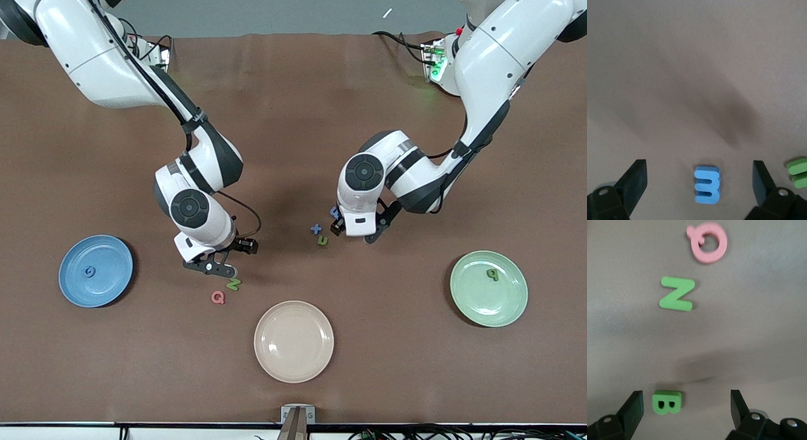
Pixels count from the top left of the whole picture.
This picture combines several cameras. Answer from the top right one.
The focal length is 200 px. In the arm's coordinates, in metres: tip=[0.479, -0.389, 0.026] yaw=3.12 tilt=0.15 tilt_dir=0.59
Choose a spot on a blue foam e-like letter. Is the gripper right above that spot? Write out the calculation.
Blue foam e-like letter: at (708, 184)
Spot straight below the gripper: (705, 155)
Offset right in the picture ≈ 0.003 m
Offset up in the picture ≈ -0.025 m
Picture right, in the arm's axes = (cos(yaw), sin(yaw)) = (cos(3.12), sin(3.12)) = (-1.000, 0.022)
Picture up, in the arm's axes = (-sin(yaw), cos(yaw)) = (-0.022, -1.000)
Move = offset right · picture right + offset up · picture up = 0.003 · (-1.000, 0.022) + (-0.025) · (-0.022, -1.000) = (-0.002, 0.025) m
New position = tip + move = (0.479, -0.389) + (-0.002, 0.025) = (0.477, -0.364) m
Distance to move = √((-0.002)² + 0.025²) = 0.025 m
Lined up (within 0.02 m)? 0.025 ≥ 0.02, so no
